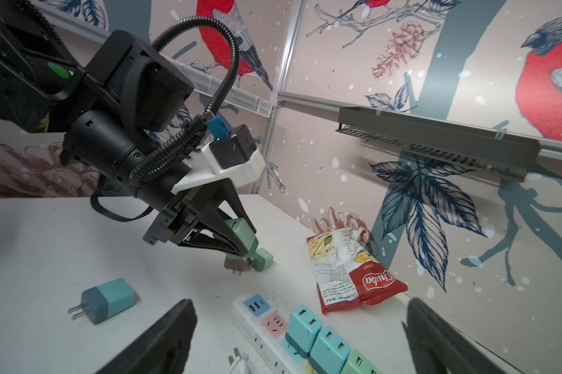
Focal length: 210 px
(1) Measuring each object's horizontal distance from the right edge of the image, which is closer, the white power strip or the teal plug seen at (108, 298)?
Solution: the white power strip
(2) After a horizontal flip (left swapped with right), which half of the image would the teal plug be in, left or right?
Solution: right
